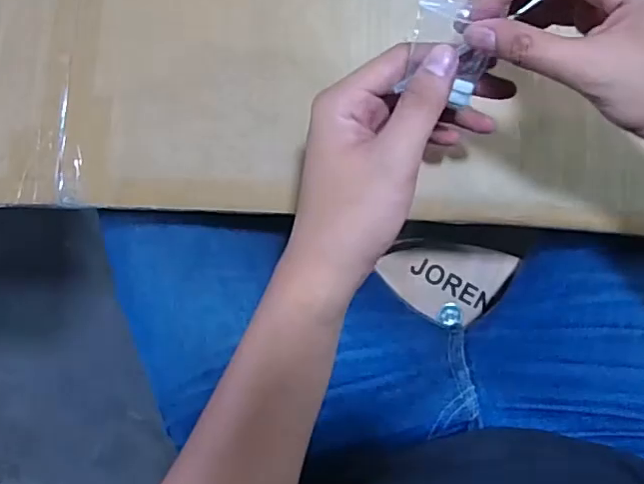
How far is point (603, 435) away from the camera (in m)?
0.387

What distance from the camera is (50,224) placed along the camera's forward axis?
117.0 cm

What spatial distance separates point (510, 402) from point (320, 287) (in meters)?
0.185

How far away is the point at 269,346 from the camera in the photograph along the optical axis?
12.99 inches

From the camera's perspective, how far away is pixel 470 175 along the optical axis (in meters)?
0.415

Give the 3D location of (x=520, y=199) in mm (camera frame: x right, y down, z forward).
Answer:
(138, -30, 413)

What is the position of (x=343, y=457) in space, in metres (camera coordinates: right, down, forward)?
(0.013, 0.143, 0.395)

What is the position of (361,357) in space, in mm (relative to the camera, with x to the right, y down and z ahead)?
(29, 85, 449)

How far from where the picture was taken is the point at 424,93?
29.6 cm

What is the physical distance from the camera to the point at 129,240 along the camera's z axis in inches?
19.58

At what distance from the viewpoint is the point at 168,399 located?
47.6cm

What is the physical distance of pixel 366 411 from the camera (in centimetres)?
42.1

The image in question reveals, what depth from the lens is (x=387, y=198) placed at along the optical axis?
30.5cm
